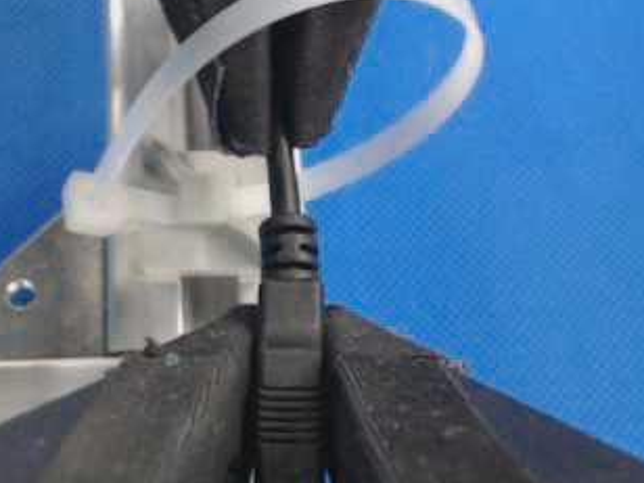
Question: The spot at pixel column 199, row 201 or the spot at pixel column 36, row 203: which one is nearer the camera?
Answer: It's the spot at pixel column 199, row 201.

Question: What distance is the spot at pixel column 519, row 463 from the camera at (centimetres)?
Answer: 8.9 cm or so.

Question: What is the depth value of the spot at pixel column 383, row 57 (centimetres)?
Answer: 24.3 cm or so.

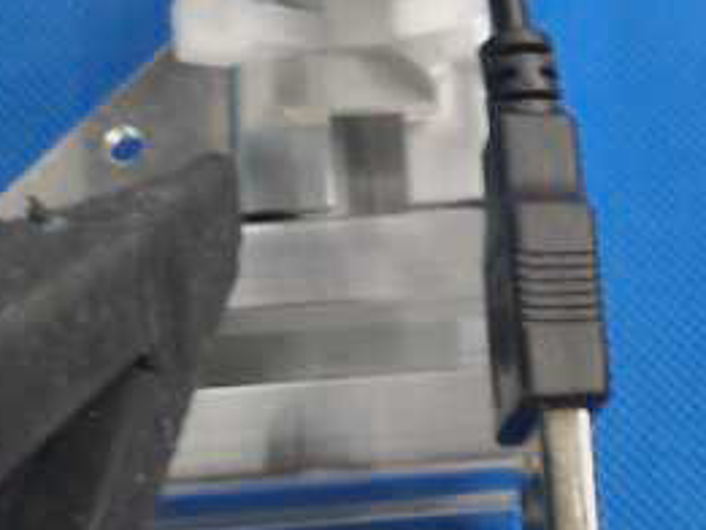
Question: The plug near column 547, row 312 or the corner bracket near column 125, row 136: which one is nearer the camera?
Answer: It's the plug.

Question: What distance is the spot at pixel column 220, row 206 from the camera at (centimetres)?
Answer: 15.4 cm or so.

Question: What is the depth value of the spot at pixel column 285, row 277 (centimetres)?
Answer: 18.2 cm or so.

